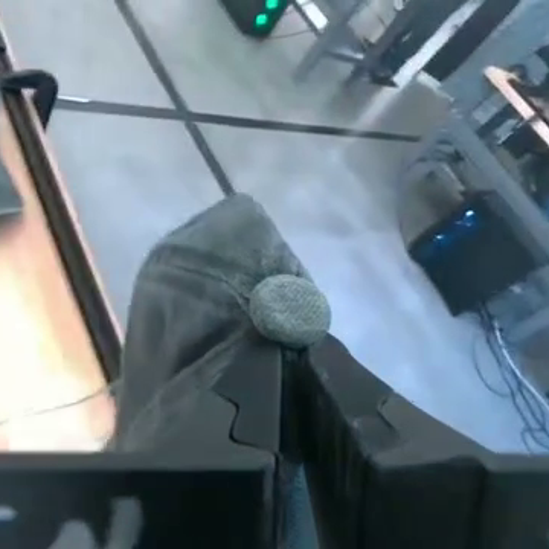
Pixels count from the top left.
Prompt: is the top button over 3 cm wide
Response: No.

